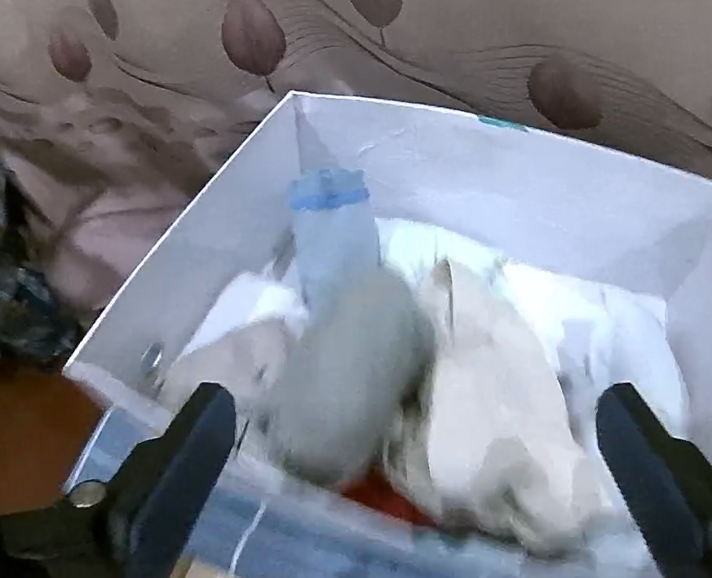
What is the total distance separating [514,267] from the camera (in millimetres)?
340

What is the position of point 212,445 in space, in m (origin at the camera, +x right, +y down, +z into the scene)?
(-0.029, 0.032, 0.096)

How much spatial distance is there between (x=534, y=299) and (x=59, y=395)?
2.760ft

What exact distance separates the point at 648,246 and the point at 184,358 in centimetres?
29.9

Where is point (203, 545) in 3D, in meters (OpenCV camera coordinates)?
(-0.088, 0.143, 0.248)

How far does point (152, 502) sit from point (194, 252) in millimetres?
222

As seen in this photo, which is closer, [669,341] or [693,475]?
[693,475]

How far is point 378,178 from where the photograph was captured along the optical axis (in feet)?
1.141

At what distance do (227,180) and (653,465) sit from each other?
26.8 cm

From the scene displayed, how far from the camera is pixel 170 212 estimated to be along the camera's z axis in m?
0.551

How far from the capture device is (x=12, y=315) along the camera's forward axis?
734mm

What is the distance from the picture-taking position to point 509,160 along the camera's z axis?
0.962 feet

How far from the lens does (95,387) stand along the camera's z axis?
21.7 centimetres

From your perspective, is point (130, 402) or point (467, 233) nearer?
point (130, 402)

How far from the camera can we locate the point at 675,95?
265 millimetres

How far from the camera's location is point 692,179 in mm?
243

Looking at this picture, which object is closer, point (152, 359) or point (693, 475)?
point (693, 475)

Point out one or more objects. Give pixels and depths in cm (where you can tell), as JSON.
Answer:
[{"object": "box", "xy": [501, 179], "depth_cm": 30.8}, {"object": "blurry underwear", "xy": [354, 382]}]
